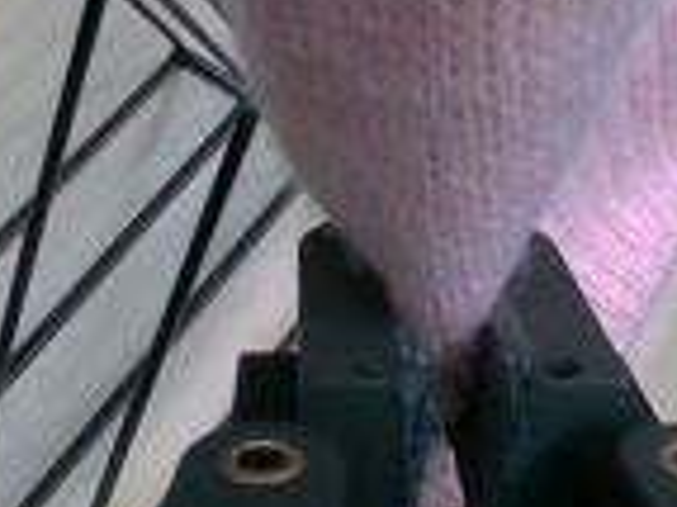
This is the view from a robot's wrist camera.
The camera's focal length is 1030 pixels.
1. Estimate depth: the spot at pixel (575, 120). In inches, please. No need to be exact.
3 inches.
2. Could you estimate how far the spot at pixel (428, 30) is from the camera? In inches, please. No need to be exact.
Roughly 3 inches from the viewpoint.
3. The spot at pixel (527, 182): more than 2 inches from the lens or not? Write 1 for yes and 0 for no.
1
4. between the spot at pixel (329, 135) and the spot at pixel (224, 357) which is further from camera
The spot at pixel (224, 357), I'd say.
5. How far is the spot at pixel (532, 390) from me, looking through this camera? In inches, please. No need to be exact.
It's roughly 3 inches from the lens.
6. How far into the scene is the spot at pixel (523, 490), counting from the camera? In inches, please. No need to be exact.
Around 3 inches.
